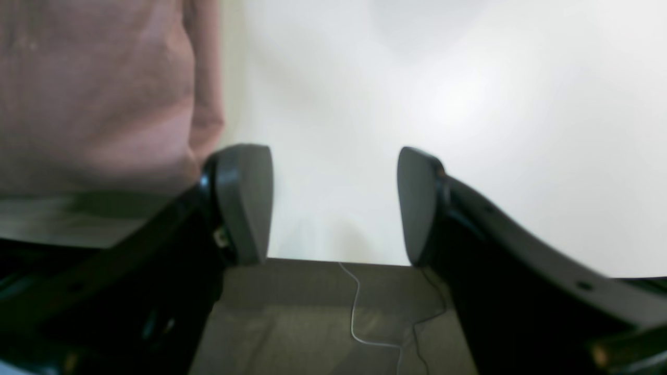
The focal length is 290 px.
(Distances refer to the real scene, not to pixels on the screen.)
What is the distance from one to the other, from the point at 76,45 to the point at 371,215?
0.555 ft

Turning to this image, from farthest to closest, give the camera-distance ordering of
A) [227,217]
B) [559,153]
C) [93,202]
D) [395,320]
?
[395,320] > [559,153] > [93,202] > [227,217]

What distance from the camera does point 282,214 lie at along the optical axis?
0.603 feet

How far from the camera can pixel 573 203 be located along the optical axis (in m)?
0.22

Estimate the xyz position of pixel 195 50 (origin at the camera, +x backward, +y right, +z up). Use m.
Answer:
(-0.154, -0.075, 0.075)

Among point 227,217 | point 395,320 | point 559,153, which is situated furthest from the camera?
point 395,320

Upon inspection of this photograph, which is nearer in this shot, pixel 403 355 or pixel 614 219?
pixel 614 219

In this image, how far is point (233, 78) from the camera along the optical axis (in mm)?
164

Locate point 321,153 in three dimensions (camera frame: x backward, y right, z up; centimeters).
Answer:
(-18.1, -0.8, 2.2)

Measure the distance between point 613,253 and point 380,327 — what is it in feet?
3.22

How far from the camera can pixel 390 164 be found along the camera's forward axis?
19.1 cm

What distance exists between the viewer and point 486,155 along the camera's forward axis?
0.663 ft

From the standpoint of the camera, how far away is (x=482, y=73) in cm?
19.0

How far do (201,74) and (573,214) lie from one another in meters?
0.28

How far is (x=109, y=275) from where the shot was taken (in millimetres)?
56

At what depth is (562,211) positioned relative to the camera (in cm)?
22.3

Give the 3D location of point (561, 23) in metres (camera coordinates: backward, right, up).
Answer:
(-0.192, 0.155, 0.112)

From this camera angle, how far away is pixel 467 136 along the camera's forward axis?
0.20m

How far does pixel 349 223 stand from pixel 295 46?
0.377 feet

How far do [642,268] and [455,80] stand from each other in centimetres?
25.0

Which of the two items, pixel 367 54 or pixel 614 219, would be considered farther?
pixel 614 219

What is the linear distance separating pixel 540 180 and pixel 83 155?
0.28m

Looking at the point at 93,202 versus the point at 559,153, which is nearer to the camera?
the point at 93,202
